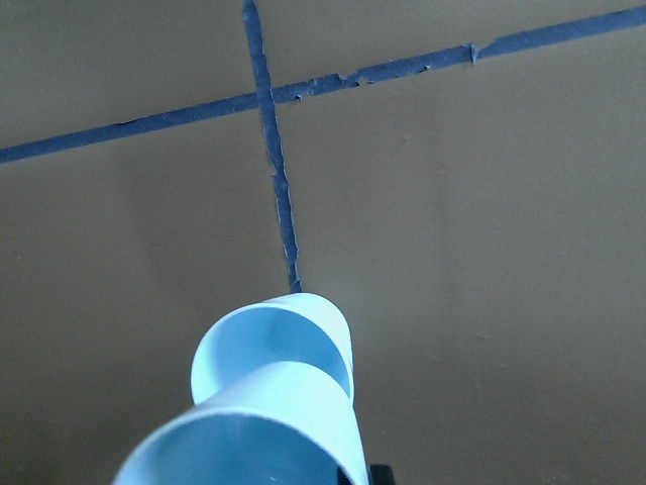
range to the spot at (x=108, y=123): 31 centimeters
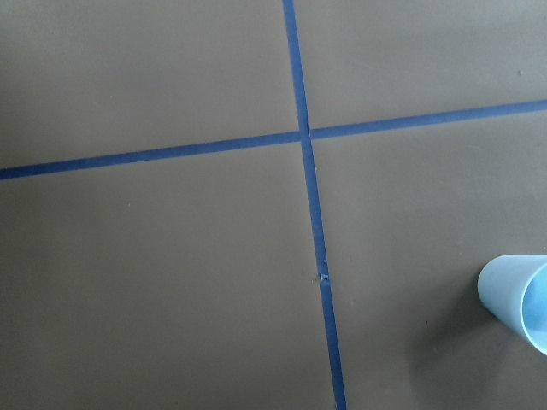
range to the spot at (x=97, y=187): 36 centimeters
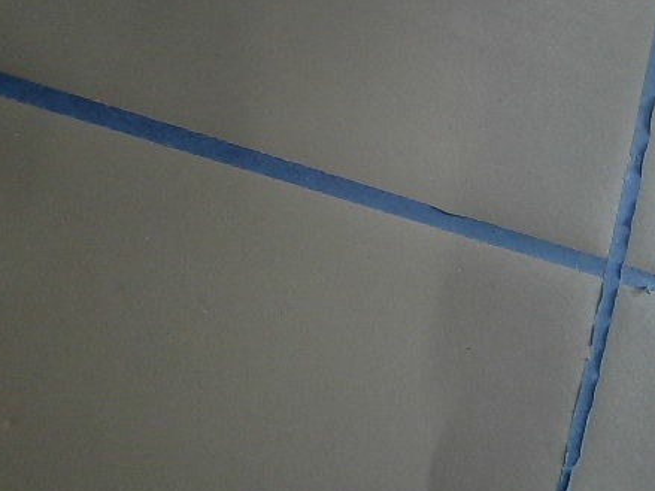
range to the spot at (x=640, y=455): 36 centimeters
